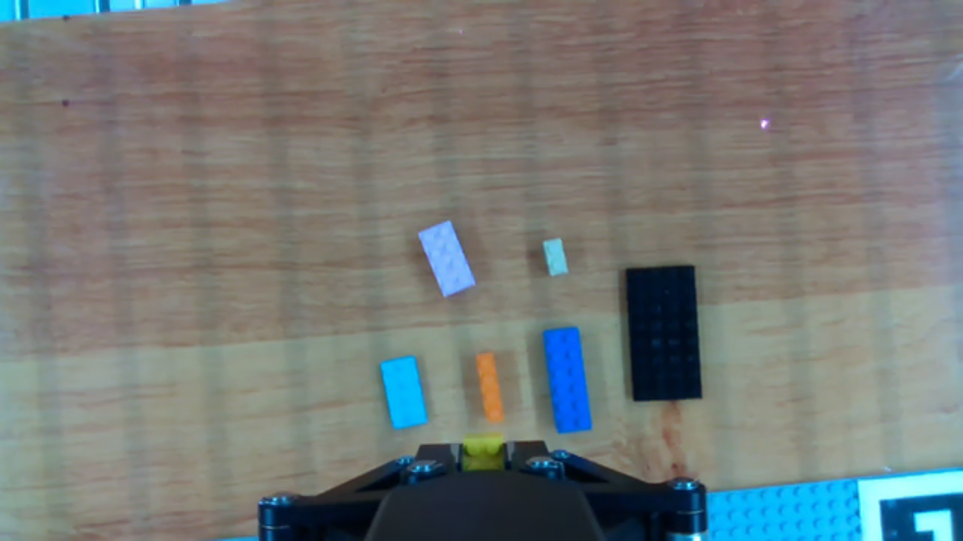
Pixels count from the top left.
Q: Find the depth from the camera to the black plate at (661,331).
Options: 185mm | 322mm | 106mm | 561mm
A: 322mm
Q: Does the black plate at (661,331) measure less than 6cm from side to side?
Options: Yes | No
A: Yes
